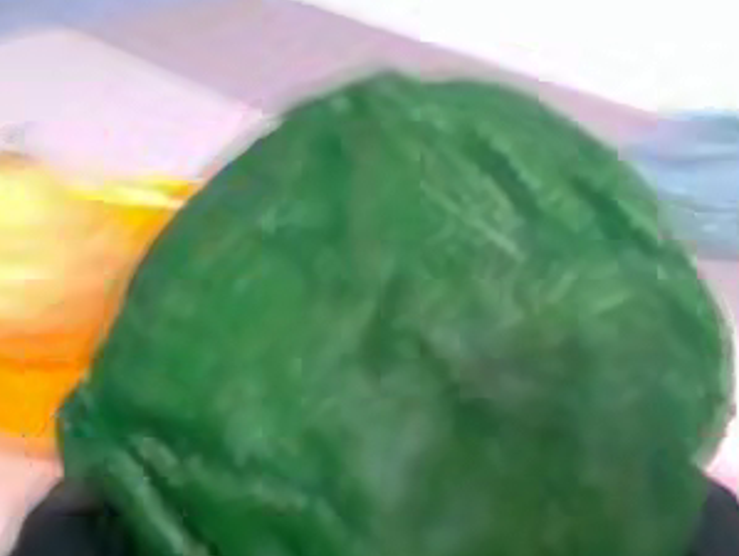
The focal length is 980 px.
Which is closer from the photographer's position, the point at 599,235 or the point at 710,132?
the point at 599,235

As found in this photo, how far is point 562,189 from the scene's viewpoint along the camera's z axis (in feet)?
0.247

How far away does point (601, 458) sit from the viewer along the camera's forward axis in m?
0.066

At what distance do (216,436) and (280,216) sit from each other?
18 millimetres

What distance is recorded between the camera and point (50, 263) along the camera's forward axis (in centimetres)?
35.0

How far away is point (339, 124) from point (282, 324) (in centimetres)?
1.8

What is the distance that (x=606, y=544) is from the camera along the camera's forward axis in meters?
0.065

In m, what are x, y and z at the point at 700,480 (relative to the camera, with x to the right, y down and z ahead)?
(0.023, 0.015, 0.071)

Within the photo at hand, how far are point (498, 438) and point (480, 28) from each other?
66.0 centimetres

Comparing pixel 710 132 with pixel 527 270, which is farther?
pixel 710 132

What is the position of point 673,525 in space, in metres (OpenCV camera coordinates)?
(0.021, 0.017, 0.068)

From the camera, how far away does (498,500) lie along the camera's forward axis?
6.4 cm

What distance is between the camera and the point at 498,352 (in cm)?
6.6

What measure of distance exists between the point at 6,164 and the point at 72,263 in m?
0.043

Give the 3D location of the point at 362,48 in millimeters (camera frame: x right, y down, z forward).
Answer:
(-8, -164, 731)

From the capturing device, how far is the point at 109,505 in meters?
0.071

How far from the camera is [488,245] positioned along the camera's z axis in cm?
7.1

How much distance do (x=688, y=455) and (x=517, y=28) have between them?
63.5cm

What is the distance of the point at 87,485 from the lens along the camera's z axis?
0.072 m
